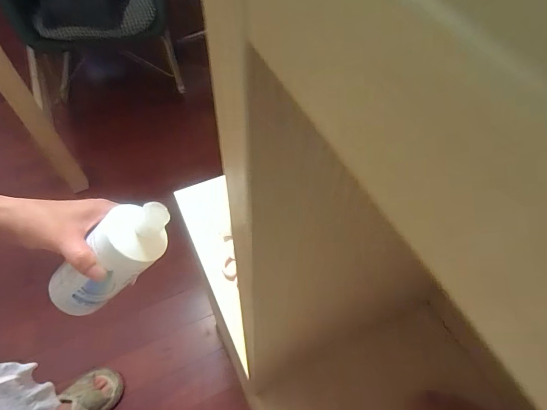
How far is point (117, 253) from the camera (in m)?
0.33
